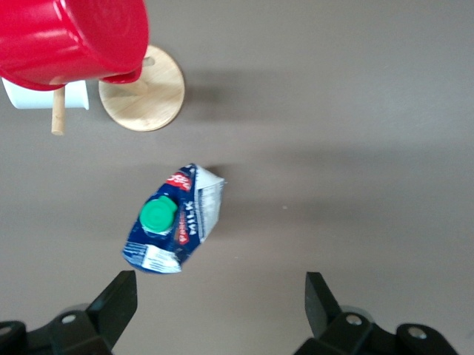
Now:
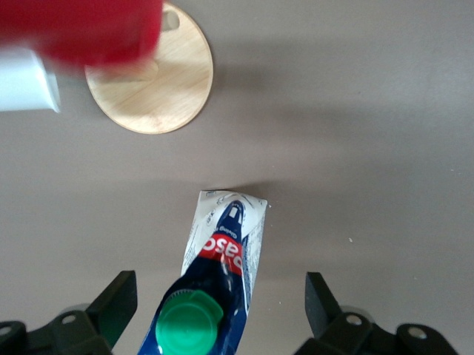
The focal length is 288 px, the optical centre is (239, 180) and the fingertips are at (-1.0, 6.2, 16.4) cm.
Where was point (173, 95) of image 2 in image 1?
[157, 105]
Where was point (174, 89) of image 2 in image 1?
[158, 101]
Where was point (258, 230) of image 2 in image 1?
[212, 191]
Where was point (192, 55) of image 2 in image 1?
[170, 78]
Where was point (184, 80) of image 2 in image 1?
[164, 95]
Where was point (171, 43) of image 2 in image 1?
[156, 71]
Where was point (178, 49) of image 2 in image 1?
[161, 75]
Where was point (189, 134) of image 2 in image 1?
[168, 131]
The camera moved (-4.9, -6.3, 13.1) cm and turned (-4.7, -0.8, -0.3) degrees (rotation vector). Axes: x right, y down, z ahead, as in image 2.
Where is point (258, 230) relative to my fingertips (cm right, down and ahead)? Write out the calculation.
Same point in image 1: (212, 191)
Lens distortion: small
Corrected for the turn = (212, 191) rotated by (4.7, 0.8, 0.3) degrees = (216, 167)
Parallax in y = 167 - 230 = -63 px
Pixels from centre = 167 - 180 = -13 px
Depth = (focal length · move down - pixels from centre · move ahead) / parallax = (288 · (-6.3) - (-13) · 13.1) / (-63) = (-1814.4 - (-170.3)) / (-63) = -1644.1 / (-63) = 26.1 cm
Right of the camera = (x - centre x) · depth / focal length = (258 - 239) · 26.1 / 288 = 1.7 cm
Down from the camera = (y - centre y) · depth / focal length = (230 - 180) · 26.1 / 288 = 4.5 cm
From the fingertips = (right, down, depth) - fingertips = (1.7, 4.5, 26.1) - (-1.0, 6.2, 16.4) = (2.7, -1.7, 9.7) cm
Between the fingers? no
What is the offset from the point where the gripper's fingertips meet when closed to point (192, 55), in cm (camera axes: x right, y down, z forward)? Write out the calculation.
Same point in image 1: (170, 78)
Lens distortion: small
Corrected for the turn = (170, 78) rotated by (4.7, 0.8, 0.3) degrees = (173, 51)
Parallax in x = 173 - 192 = -19 px
Pixels from centre = 173 - 239 = -66 px
Depth = (focal length · move right - pixels from centre · move ahead) / parallax = (288 · (-4.9) - (-66) · 13.1) / (-19) = (-1411.2 - (-864.6)) / (-19) = -546.6 / (-19) = 28.8 cm
Right of the camera = (x - centre x) · depth / focal length = (192 - 239) · 28.8 / 288 = -4.7 cm
Down from the camera = (y - centre y) · depth / focal length = (55 - 180) · 28.8 / 288 = -12.5 cm
From the fingertips = (right, down, depth) - fingertips = (-4.7, -12.5, 28.8) - (-1.0, 6.2, 16.4) = (-3.7, -18.7, 12.4) cm
Between the fingers? no
